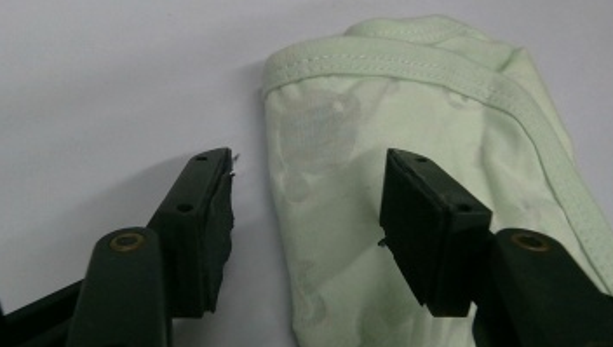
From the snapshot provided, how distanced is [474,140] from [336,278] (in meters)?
0.063

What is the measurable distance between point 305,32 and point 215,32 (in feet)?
0.107

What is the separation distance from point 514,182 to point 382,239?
48 mm

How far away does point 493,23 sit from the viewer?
0.176m

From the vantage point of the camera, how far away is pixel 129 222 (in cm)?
9.5

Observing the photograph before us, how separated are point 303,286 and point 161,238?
0.046 metres

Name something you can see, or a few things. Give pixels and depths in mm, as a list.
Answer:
- garment [401, 119]: 113 mm

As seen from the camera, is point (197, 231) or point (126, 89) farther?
point (126, 89)

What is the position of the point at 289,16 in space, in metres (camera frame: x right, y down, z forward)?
(-0.006, -0.055, 0.134)

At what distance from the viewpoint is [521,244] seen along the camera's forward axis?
0.068 m

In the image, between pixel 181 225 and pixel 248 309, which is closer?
pixel 181 225

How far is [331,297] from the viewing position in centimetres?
10.0

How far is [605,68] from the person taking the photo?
0.198 metres

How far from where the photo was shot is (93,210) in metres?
0.093

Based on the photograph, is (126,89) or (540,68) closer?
(126,89)

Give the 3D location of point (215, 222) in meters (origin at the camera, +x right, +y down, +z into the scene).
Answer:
(-0.019, 0.010, 0.079)

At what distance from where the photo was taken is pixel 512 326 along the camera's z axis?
59 mm

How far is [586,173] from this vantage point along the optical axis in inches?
6.62
